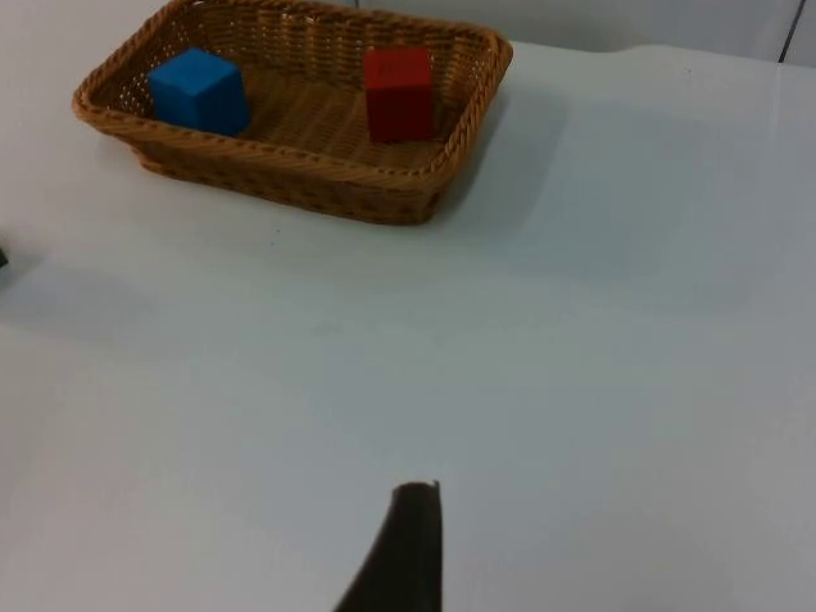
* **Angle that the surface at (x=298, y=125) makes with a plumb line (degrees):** 89
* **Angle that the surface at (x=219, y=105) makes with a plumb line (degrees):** 1
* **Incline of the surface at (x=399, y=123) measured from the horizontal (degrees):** 88
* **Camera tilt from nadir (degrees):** 42
